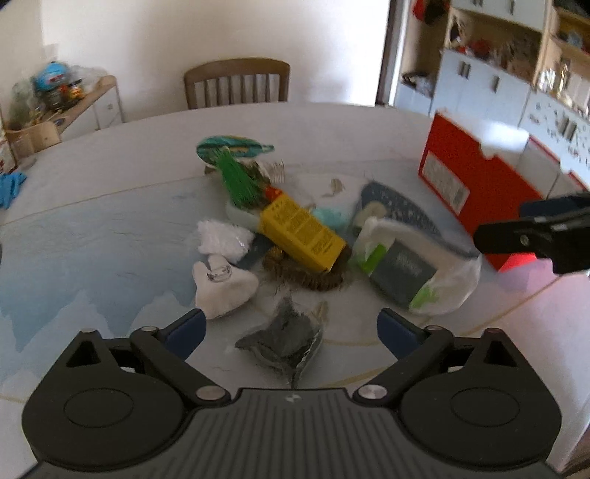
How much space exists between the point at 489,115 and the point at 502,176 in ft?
7.070

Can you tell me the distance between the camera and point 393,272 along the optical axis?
0.737 ft

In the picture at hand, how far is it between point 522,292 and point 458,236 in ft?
0.365

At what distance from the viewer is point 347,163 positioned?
1.299 feet

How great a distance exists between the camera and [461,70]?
5.624ft

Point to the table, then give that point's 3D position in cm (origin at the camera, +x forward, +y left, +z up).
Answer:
[92,228], at (27.6, 24.8, 2.1)

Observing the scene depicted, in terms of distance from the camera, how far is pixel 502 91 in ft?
4.624

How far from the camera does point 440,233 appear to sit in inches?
11.86

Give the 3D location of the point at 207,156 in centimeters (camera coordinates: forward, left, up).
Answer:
(31.7, 10.6, 11.1)

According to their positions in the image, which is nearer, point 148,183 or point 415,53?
point 148,183

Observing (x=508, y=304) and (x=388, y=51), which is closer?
(x=508, y=304)

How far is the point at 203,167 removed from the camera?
0.371 metres

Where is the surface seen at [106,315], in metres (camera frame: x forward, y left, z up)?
(0.202, 0.169, -0.062)

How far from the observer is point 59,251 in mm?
247

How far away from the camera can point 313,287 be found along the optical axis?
0.776 ft

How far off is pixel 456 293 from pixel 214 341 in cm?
20.3

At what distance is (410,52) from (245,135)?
3.048 metres

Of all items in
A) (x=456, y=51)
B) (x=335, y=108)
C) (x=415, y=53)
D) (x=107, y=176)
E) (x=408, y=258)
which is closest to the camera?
(x=408, y=258)
